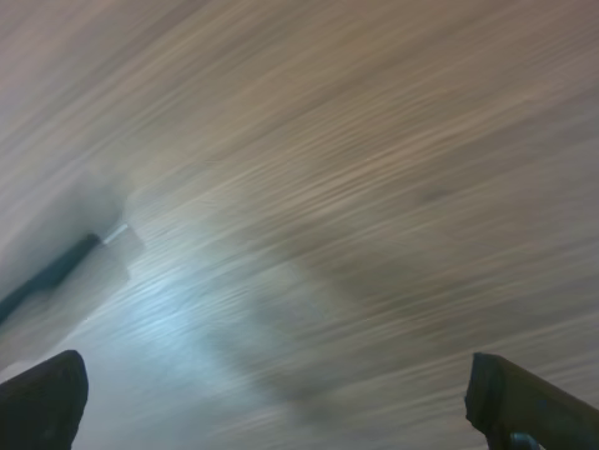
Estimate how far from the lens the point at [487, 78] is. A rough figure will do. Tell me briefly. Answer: Roughly 7 inches from the viewpoint.
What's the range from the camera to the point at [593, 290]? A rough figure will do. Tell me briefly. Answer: Depth: 6 inches.
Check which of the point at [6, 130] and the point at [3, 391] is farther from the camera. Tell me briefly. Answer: I'd go with the point at [6, 130].
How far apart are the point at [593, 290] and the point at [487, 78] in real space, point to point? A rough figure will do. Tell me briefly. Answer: Estimated: 4 inches.
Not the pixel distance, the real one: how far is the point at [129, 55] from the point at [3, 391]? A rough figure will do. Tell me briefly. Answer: Straight line: 10 inches.
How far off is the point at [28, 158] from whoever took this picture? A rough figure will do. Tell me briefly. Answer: 12 inches from the camera.
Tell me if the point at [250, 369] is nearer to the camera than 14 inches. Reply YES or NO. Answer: YES
